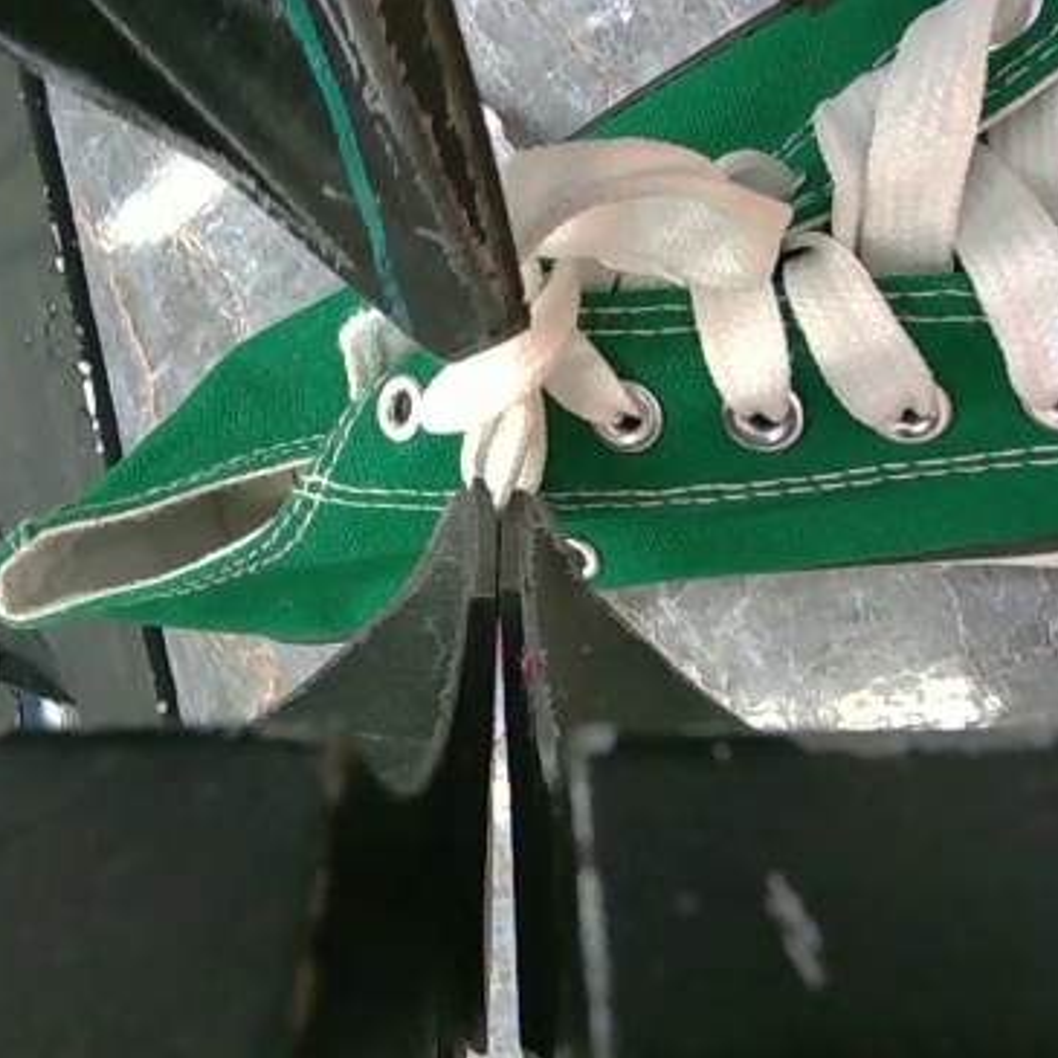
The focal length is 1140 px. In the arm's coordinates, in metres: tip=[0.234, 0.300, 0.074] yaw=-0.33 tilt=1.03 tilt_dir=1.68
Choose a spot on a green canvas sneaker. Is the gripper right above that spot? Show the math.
Green canvas sneaker: at (1036, 250)
Where the gripper would land: (717, 490)
Offset right in the image: about 0.064 m
Offset up in the image: about 0.032 m
Image right, in the arm's axes = (cos(yaw), sin(yaw)) = (cos(-0.33), sin(-0.33)) = (0.946, -0.324)
Image up, in the arm's axes = (-sin(yaw), cos(yaw)) = (0.324, 0.946)
Move = offset right * image right + offset up * image up = 0.064 * (0.946, -0.324) + 0.032 * (0.324, 0.946) = (0.071, 0.010) m
Target = tip + move = (0.234, 0.300) + (0.071, 0.010) = (0.305, 0.310) m
Length of the move = sqrt(0.071^2 + 0.010^2) = 0.072 m
Lined up (within 0.02 m)? 0.072 >= 0.02, so no
